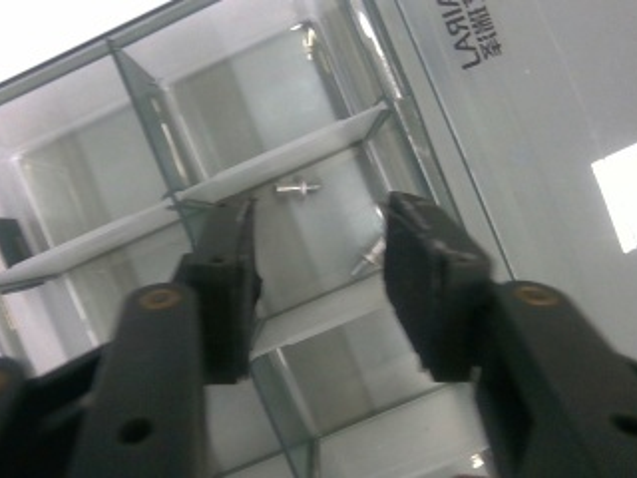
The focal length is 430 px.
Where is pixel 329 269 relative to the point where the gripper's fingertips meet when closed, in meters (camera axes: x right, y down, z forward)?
(0.002, 0.005, 0.046)

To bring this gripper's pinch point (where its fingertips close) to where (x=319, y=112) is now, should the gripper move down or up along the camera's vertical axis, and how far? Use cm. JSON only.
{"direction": "up", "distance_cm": 5.2}

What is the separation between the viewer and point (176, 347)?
0.06 meters

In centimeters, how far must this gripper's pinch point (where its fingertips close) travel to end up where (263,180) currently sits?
5.0

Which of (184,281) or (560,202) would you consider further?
(560,202)

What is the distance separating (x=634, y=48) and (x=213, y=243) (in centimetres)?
16.1

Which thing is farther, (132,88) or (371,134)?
(371,134)

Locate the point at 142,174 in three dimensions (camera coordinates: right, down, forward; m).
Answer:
(-0.065, -0.024, 0.155)

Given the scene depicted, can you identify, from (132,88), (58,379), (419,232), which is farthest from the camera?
(132,88)

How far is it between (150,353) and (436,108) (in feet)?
0.40

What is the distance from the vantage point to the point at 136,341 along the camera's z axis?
0.06m

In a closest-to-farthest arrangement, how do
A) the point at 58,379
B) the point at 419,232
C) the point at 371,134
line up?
the point at 58,379 → the point at 419,232 → the point at 371,134

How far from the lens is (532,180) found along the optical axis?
0.16 metres

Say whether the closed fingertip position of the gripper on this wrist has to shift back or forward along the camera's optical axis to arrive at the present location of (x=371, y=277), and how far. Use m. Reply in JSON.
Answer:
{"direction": "forward", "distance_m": 0.046}

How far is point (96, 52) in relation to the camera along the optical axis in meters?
0.12

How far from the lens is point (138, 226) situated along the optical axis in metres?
0.13

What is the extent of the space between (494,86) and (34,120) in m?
0.17

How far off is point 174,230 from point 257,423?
0.08 meters

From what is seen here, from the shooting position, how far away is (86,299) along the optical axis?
0.16 metres

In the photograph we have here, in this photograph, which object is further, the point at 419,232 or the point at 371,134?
the point at 371,134

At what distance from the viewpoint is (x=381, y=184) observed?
158mm

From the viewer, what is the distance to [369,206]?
0.519ft

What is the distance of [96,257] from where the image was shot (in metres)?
0.16

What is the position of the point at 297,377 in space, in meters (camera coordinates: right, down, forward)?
(-0.008, 0.052, 0.161)

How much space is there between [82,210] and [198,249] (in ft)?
0.33

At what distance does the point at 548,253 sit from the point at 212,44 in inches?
5.55

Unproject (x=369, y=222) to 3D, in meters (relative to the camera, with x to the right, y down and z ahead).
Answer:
(0.018, -0.006, 0.159)
